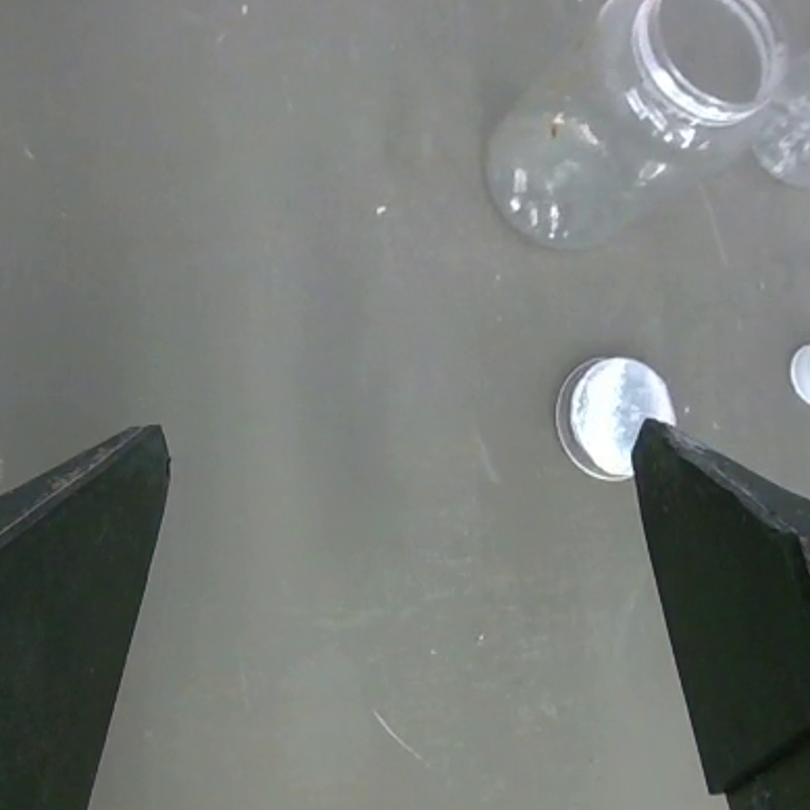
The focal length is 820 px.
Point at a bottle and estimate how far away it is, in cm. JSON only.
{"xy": [652, 103], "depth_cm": 26.7}
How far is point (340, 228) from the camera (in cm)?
35.0
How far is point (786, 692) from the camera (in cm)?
9.0
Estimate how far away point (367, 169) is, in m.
0.36
